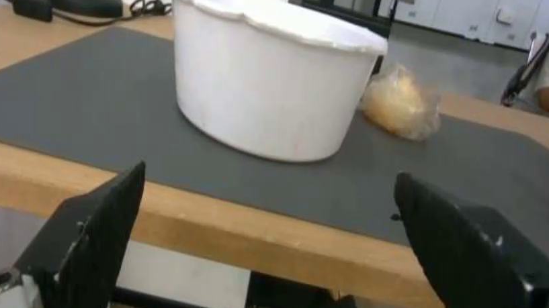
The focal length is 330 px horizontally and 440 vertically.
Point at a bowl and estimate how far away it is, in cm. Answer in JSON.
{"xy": [271, 94], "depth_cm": 27.5}
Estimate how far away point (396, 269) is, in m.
0.23
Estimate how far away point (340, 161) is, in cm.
34.4
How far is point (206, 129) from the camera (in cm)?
31.2
